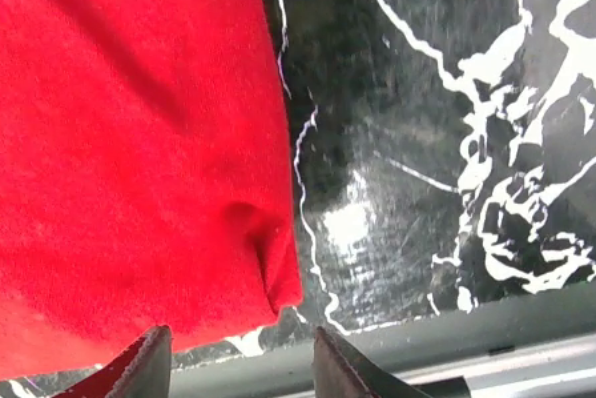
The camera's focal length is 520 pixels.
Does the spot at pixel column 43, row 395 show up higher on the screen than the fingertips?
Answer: no
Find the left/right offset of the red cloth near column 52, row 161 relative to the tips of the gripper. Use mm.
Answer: 61 mm left
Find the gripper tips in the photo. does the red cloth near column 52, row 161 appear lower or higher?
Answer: higher
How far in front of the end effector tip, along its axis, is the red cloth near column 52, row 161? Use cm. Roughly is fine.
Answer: 5 cm
